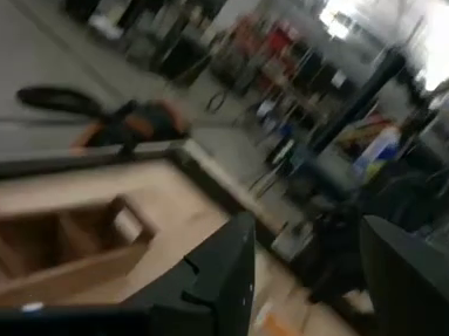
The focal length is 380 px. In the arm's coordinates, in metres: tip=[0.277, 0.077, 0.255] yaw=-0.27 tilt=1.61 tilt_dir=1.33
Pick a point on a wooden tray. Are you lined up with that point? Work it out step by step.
Wooden tray: at (31, 244)
Spot straight below the gripper: below the picture
Offset right in the picture ≈ -0.113 m
Offset up in the picture ≈ 0.214 m
Picture right, in the arm's axes = (cos(yaw), sin(yaw)) = (cos(-0.27), sin(-0.27)) = (0.964, -0.267)
Picture up, in the arm's axes = (-sin(yaw), cos(yaw)) = (0.267, 0.964)
Move = offset right × picture right + offset up × picture up = -0.113 × (0.964, -0.267) + 0.214 × (0.267, 0.964) = (-0.052, 0.236) m
Goal = tip + move = (0.277, 0.077) + (-0.052, 0.236) = (0.225, 0.313) m
Distance to move = √((-0.052)² + 0.236²) = 0.242 m
Lined up (within 0.02 m)? 0.242 ≥ 0.02, so no
